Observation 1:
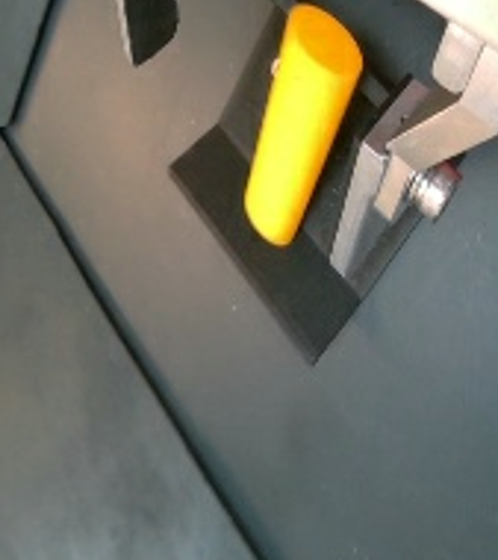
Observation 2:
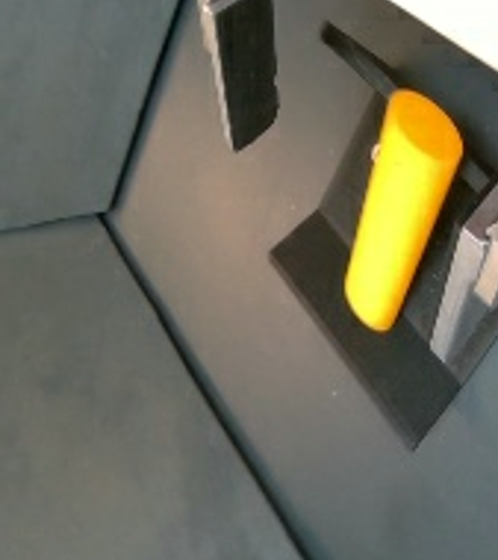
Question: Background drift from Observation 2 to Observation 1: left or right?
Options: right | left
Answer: left

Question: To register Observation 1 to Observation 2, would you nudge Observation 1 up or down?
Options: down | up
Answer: down

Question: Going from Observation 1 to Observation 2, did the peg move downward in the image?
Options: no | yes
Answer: yes

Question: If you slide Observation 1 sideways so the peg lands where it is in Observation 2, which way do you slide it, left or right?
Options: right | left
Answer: right

